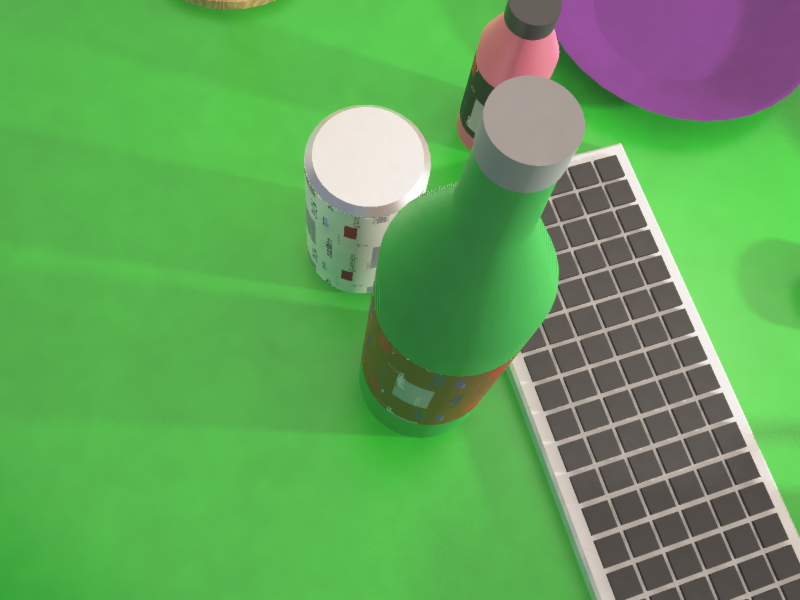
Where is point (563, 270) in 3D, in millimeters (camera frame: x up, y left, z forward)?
(19, -104, 544)

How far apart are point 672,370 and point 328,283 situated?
0.725 feet

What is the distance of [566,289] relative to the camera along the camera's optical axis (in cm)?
54.0

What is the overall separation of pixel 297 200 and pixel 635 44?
0.28 m

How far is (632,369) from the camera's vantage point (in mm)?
526

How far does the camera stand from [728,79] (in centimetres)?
61.7

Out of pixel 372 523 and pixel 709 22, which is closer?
pixel 372 523

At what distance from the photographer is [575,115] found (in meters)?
0.25

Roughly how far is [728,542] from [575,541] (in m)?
0.09

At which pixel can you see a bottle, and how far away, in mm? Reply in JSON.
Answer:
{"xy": [469, 266], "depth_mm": 308}

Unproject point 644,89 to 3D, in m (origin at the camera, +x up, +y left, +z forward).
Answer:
(0.148, -0.172, 0.600)

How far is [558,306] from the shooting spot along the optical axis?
53.6 centimetres

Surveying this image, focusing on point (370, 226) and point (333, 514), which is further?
point (333, 514)

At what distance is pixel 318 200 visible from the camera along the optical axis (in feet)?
1.45

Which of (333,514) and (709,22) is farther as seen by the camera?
(709,22)

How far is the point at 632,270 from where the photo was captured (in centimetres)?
54.8

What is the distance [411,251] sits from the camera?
0.33m

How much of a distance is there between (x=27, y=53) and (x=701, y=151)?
18.54 inches
